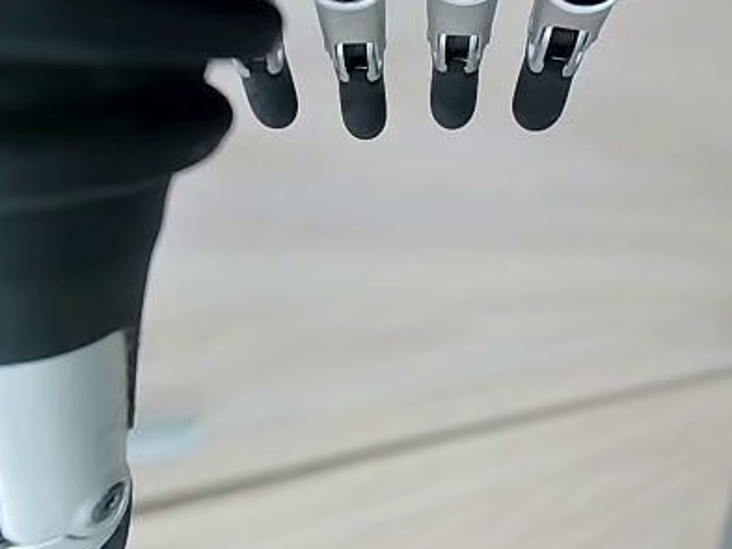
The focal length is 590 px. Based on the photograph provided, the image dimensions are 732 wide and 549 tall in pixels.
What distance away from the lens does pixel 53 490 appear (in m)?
0.066

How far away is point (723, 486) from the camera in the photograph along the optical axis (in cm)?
59.7

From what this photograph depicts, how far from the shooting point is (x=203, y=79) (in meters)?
0.060

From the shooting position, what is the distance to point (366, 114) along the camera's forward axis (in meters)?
0.180

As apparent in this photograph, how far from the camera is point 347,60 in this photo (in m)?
0.158

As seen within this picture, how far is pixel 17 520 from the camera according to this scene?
0.212 feet

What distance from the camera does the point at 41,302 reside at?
0.175 feet

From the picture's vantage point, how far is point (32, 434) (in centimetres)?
6.0

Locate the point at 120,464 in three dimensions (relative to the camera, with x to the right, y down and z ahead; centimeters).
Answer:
(-3.2, 2.4, 7.6)

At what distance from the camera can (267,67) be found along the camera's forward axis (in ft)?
0.526

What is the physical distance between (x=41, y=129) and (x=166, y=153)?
1.2 centimetres

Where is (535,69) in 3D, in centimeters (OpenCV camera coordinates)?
(4.5, -5.5, 15.9)

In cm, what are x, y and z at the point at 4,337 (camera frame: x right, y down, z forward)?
(-3.4, 0.6, 5.3)
